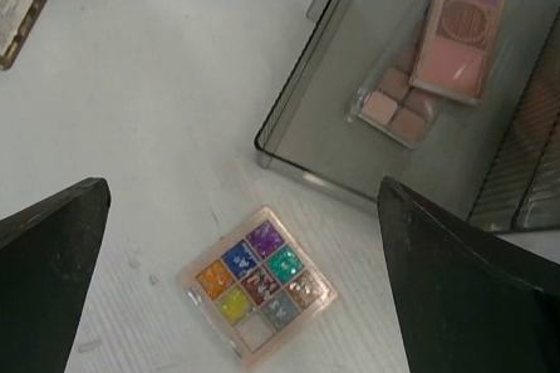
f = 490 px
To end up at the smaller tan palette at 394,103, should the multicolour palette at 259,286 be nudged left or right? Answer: Right
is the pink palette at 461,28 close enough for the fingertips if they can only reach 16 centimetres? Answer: No
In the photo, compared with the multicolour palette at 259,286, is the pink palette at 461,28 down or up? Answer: Up
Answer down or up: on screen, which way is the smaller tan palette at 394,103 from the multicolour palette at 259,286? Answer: Up
